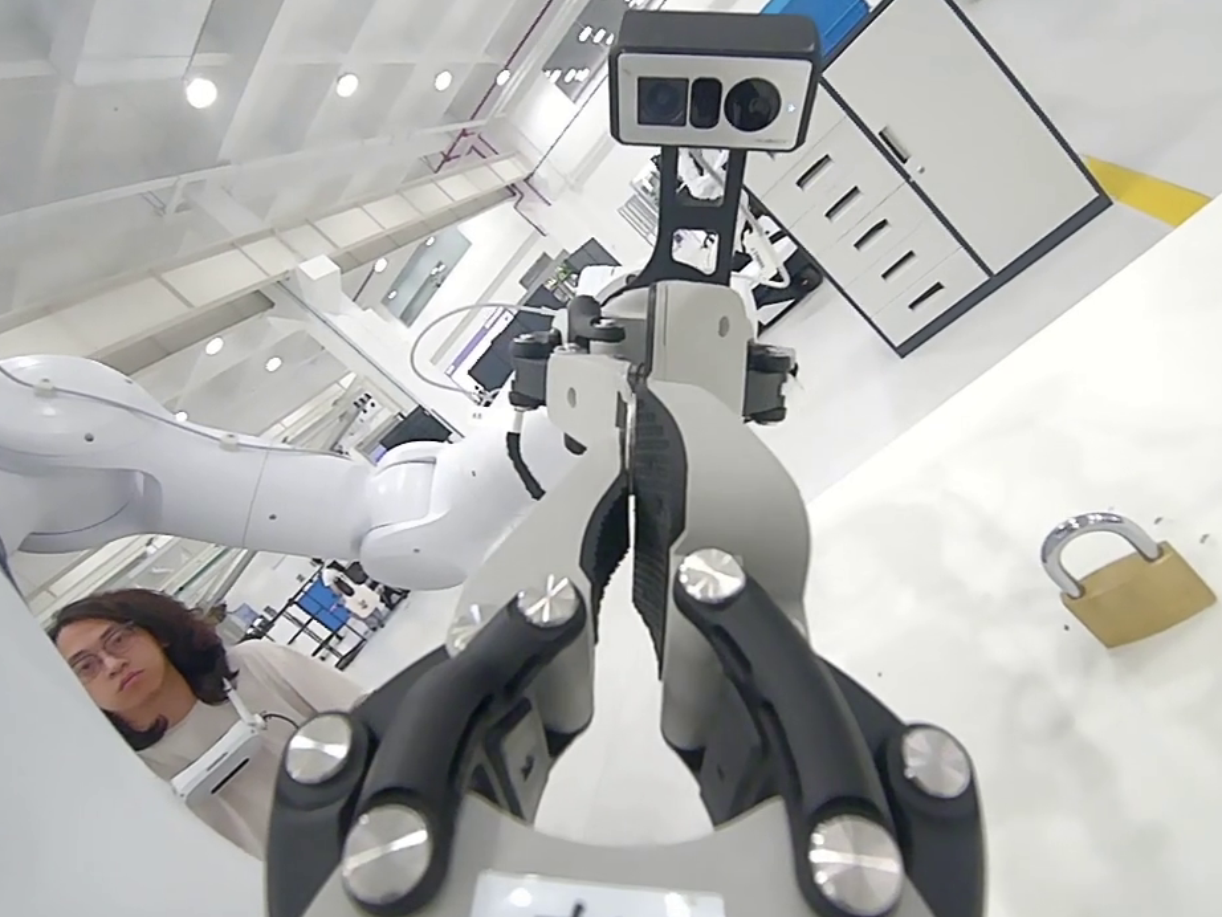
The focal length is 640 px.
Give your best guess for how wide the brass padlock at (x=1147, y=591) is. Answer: 4 centimetres or so.
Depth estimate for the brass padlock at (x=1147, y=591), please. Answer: The camera is 23 centimetres from the brass padlock at (x=1147, y=591).
